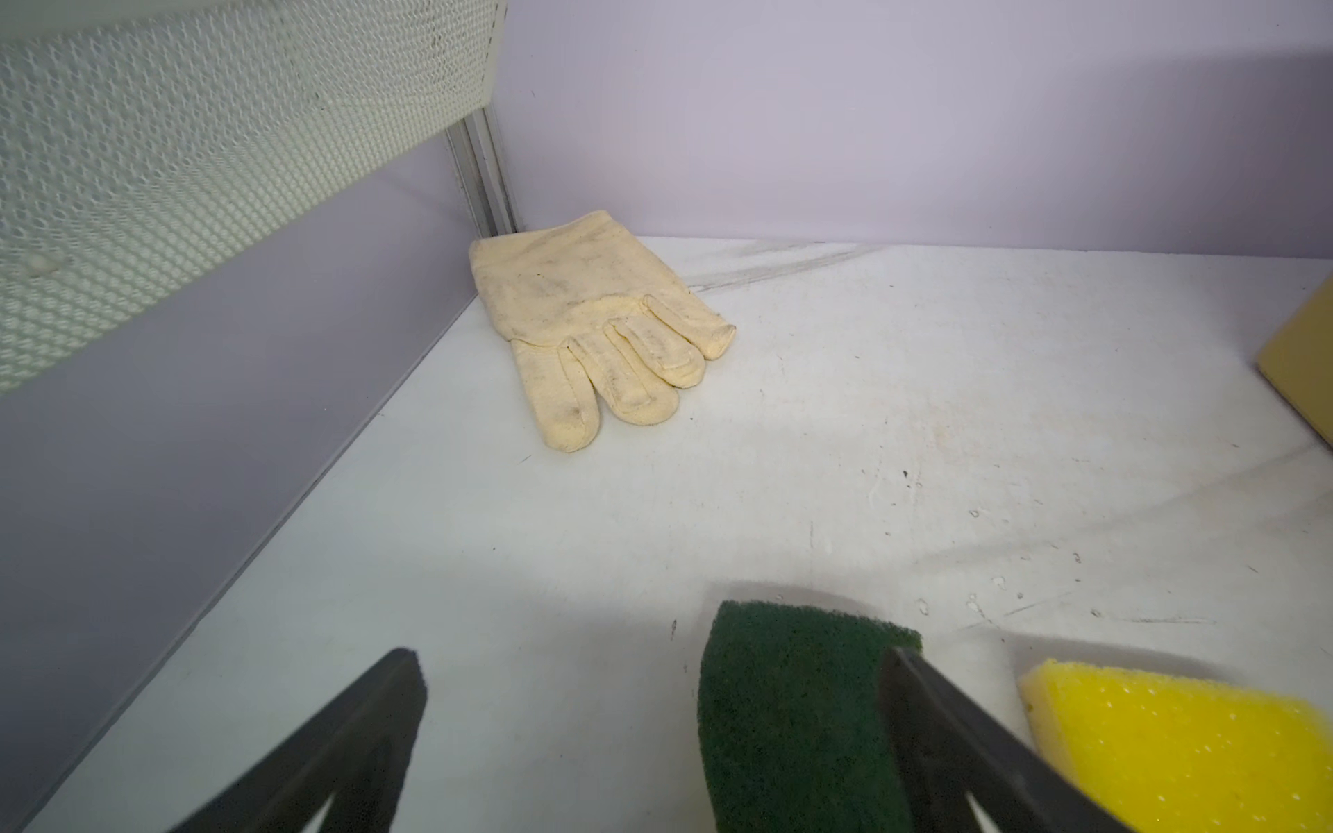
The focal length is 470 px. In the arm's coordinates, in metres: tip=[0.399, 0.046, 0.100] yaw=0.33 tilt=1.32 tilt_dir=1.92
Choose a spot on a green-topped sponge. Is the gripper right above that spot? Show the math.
Green-topped sponge: pixel (798, 759)
Going straight down, the gripper lands at: (679, 786)
Offset right in the image ≈ 0.036 m
Offset up in the image ≈ 0.000 m
Image right, in the arm's axes = (cos(yaw), sin(yaw)) = (cos(0.33), sin(0.33)) = (0.946, 0.324)
Image up, in the arm's axes = (-sin(yaw), cos(yaw)) = (-0.324, 0.946)
Move = offset right * image right + offset up * image up = 0.036 * (0.946, 0.324) + 0.000 * (-0.324, 0.946) = (0.034, 0.012) m
New position = tip + move = (0.399, 0.046) + (0.034, 0.012) = (0.433, 0.058) m
Distance to move = sqrt(0.034^2 + 0.012^2) = 0.036 m
Lined up (within 0.02 m)? 0.036 >= 0.02, so no
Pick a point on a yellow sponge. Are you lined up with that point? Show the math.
Yellow sponge: pixel (1187, 753)
Going straight down, the gripper lands at: (679, 786)
Offset right in the image ≈ 0.142 m
Offset up in the image ≈ -0.001 m
Image right, in the arm's axes = (cos(yaw), sin(yaw)) = (cos(0.33), sin(0.33)) = (0.946, 0.324)
Image up, in the arm's axes = (-sin(yaw), cos(yaw)) = (-0.324, 0.946)
Move = offset right * image right + offset up * image up = 0.142 * (0.946, 0.324) + (-0.001) * (-0.324, 0.946) = (0.135, 0.045) m
New position = tip + move = (0.399, 0.046) + (0.135, 0.045) = (0.534, 0.091) m
Distance to move = sqrt(0.135^2 + 0.045^2) = 0.142 m
Lined up (within 0.02 m)? 0.142 >= 0.02, so no
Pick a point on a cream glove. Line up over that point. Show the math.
Cream glove: pixel (599, 319)
Going straight down, the gripper lands at: (679, 786)
Offset right in the image ≈ -0.044 m
Offset up in the image ≈ 0.239 m
Image right, in the arm's axes = (cos(yaw), sin(yaw)) = (cos(0.33), sin(0.33)) = (0.946, 0.324)
Image up, in the arm's axes = (-sin(yaw), cos(yaw)) = (-0.324, 0.946)
Move = offset right * image right + offset up * image up = -0.044 * (0.946, 0.324) + 0.239 * (-0.324, 0.946) = (-0.119, 0.212) m
New position = tip + move = (0.399, 0.046) + (-0.119, 0.212) = (0.280, 0.258) m
Distance to move = sqrt((-0.119)^2 + 0.212^2) = 0.243 m
Lined up already (within 0.02 m)? 0.243 >= 0.02, so no
